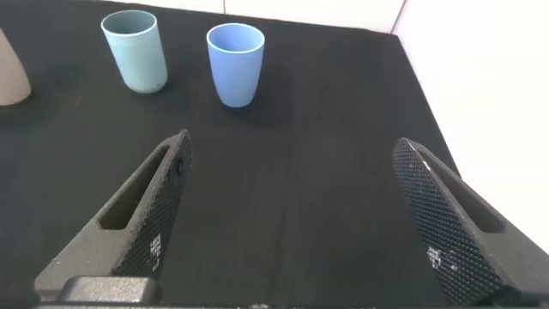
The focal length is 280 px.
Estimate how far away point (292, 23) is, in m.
0.639
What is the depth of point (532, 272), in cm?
6.7
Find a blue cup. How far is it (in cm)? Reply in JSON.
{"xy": [235, 63], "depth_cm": 36.3}
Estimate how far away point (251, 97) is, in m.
0.437
